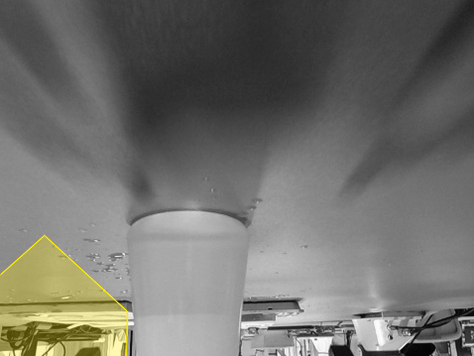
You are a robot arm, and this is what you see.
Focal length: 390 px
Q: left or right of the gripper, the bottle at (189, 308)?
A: left
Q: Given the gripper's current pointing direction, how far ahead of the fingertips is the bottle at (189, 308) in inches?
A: about 1.1 inches
